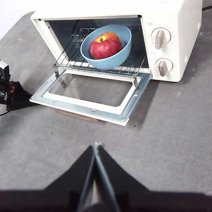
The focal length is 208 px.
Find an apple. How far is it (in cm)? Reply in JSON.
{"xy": [106, 44], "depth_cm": 44.5}
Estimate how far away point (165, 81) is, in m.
0.523
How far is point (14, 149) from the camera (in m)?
0.558
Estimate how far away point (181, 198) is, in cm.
5.6
